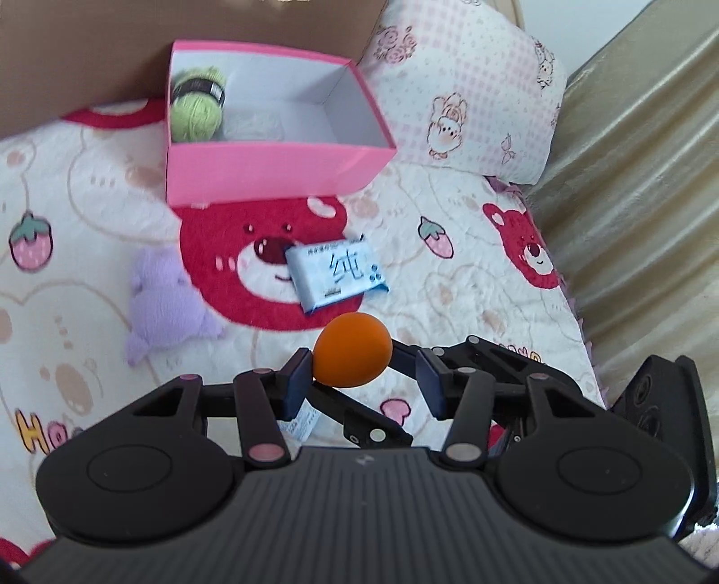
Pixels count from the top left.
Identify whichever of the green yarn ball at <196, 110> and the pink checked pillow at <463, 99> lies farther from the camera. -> the pink checked pillow
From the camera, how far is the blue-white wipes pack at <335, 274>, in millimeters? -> It's about 406 millimeters away.
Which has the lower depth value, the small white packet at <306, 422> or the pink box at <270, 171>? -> The small white packet is closest.
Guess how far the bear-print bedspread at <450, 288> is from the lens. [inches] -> It's roughly 20.3 inches from the lens.
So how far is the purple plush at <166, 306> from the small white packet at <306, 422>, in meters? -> Looks like 0.174 meters.
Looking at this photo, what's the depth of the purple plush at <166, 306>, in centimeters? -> The purple plush at <166, 306> sits about 27.5 centimeters away.
